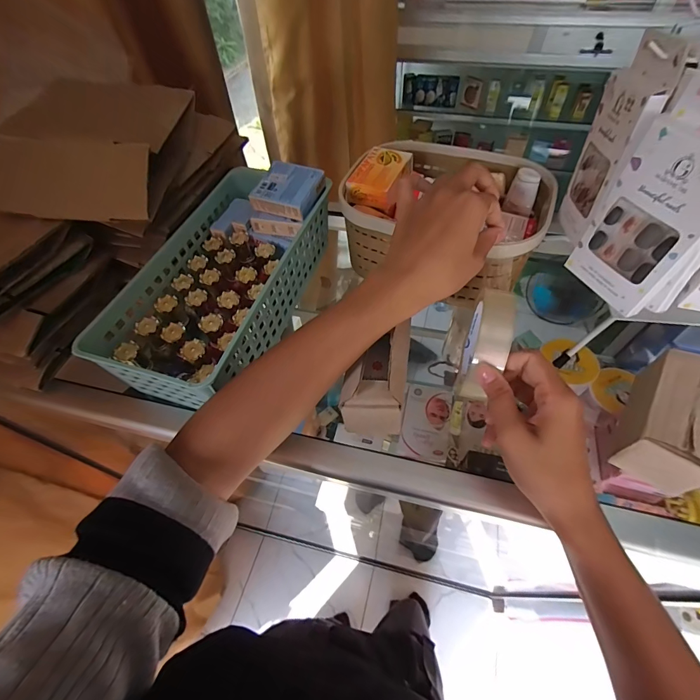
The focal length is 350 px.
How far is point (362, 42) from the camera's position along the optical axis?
3.313 ft

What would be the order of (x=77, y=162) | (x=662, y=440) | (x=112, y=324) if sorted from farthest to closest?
(x=77, y=162)
(x=112, y=324)
(x=662, y=440)

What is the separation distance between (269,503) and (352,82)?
136.0 centimetres

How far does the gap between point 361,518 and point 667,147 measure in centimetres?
123.2

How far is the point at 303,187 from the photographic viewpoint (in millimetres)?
389

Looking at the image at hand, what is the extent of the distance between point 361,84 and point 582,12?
832 mm

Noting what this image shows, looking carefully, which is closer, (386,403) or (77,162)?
(386,403)

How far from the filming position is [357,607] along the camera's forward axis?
1105 millimetres

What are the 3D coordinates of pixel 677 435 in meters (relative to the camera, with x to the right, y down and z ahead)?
(0.236, 0.062, 0.255)

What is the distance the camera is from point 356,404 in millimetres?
291

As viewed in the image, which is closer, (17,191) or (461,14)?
(17,191)

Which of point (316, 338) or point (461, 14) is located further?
point (461, 14)

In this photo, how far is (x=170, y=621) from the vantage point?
20.3 cm

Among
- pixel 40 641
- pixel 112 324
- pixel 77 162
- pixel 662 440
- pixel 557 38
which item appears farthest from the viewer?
pixel 557 38

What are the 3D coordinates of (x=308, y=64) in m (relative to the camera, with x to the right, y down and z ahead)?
(-0.101, -0.697, 0.863)

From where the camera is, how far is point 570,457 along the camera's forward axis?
0.766 feet

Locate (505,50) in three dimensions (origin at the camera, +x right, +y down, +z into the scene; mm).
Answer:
(558, -1078, 1274)

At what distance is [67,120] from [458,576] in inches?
52.49

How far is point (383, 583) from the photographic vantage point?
1131mm

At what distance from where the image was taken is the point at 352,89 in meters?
1.025

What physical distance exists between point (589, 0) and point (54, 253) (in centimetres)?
179.9

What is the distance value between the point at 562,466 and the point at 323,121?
3.495 feet

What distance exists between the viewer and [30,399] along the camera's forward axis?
0.385m
